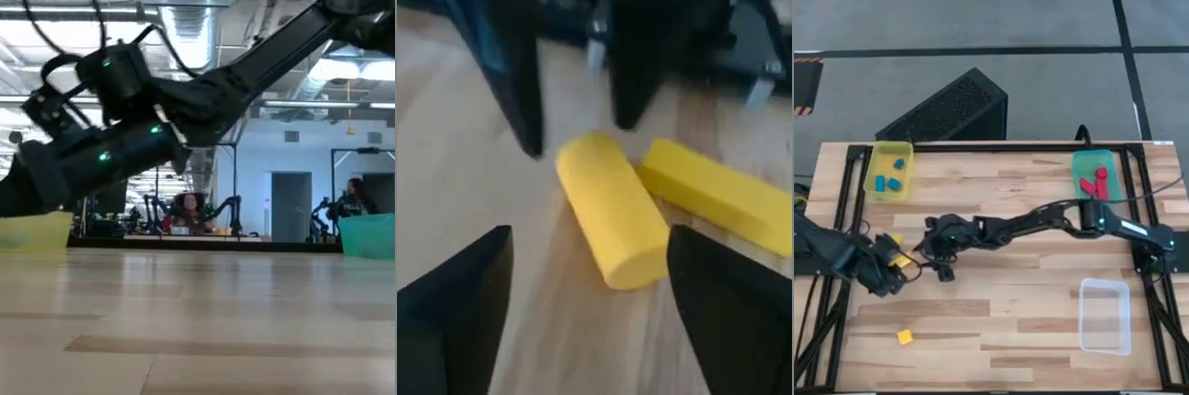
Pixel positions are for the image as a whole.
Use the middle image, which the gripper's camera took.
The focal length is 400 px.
side shift to align with the rounded bar at pixel column 611, row 209 - right: 1.0 cm
forward gap from the jaw tips along the gripper's axis to the rounded bar at pixel column 611, row 209 - 3.4 cm
